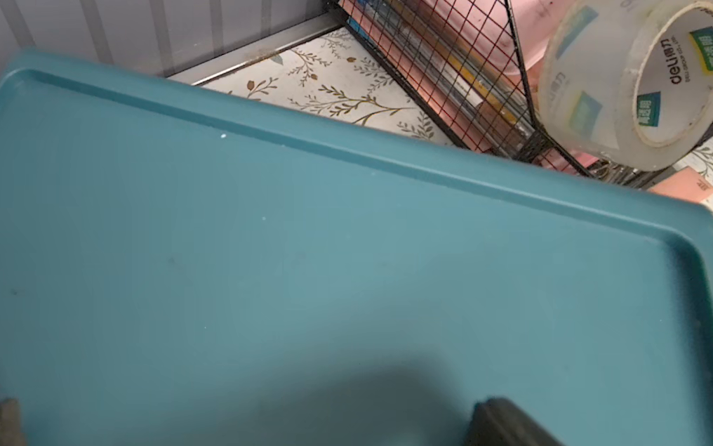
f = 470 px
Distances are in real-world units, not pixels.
The direct distance between point [408, 379] and point [299, 398] works out to 2.4 centimeters.
Along the camera's viewing axis, point [299, 398] is 10.6 centimeters out.
Looking through the camera, point [598, 128] is about 32.2 centimeters away.
The distance from the camera to point [408, 379] is 11.3 centimeters.
